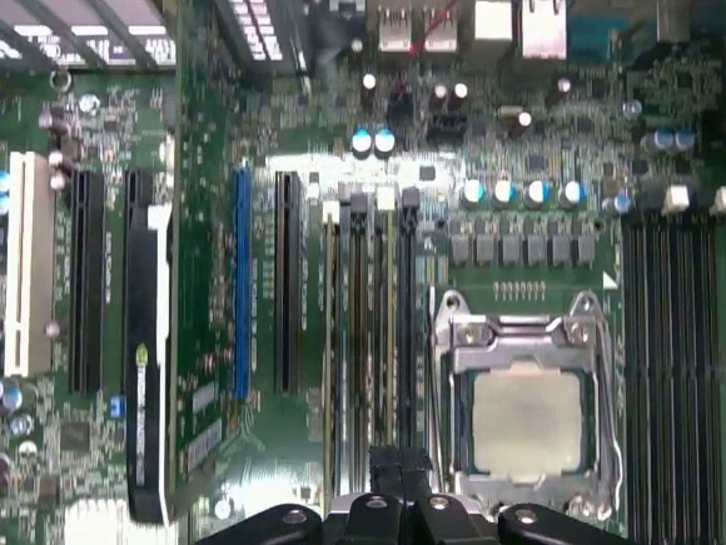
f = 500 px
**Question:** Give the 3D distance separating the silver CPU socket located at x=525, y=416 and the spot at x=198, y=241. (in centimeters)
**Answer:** 13.9 centimeters

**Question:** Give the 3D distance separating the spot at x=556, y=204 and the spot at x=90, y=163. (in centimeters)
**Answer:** 19.5 centimeters

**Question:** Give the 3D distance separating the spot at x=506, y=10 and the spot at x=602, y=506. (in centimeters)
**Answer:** 19.6 centimeters

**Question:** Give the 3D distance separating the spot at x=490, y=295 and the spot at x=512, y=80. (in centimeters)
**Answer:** 9.0 centimeters

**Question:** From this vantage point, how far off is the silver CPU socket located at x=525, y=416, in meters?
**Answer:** 0.195 meters

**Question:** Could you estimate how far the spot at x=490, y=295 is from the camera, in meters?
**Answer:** 0.205 meters

